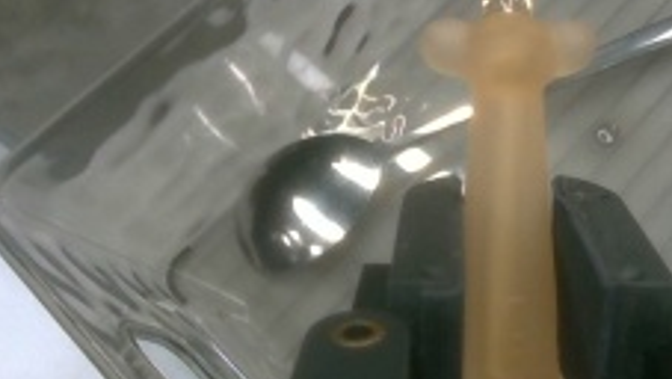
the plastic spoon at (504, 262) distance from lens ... 7.7 centimetres.
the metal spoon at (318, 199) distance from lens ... 20.0 centimetres.
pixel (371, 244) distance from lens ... 19.8 centimetres.
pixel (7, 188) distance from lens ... 14.2 centimetres.
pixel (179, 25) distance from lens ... 14.8 centimetres.
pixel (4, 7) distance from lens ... 17.6 centimetres.
